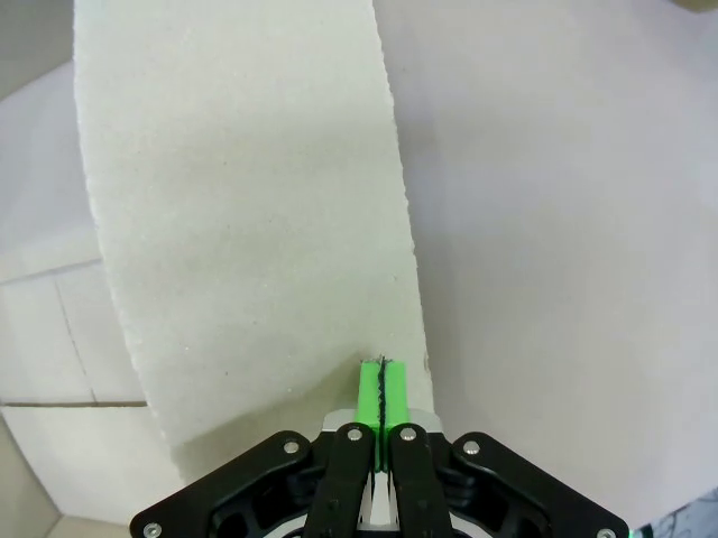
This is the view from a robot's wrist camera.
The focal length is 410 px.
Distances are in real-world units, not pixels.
The vector from pixel (448, 89) to pixel (589, 467) has a length of 10.3 inches.
Pixel (601, 248) and pixel (60, 466) sit about 16.5 inches from each other.
Seen from the camera, pixel (589, 467) lies at a depth of 9.2 inches.
